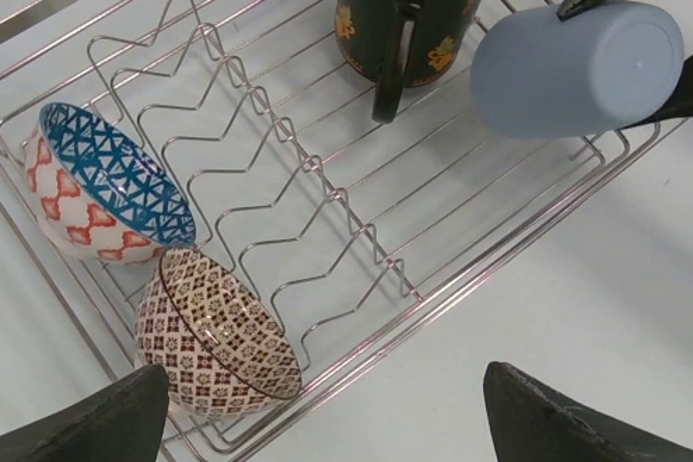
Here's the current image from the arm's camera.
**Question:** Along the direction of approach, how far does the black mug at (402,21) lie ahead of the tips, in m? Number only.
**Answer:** 0.276

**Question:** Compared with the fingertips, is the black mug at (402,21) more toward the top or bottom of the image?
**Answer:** top

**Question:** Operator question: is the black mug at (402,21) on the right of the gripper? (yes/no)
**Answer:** yes

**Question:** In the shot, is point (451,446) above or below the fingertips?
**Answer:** below

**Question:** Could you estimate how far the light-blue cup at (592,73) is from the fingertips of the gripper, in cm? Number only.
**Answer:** 22.1

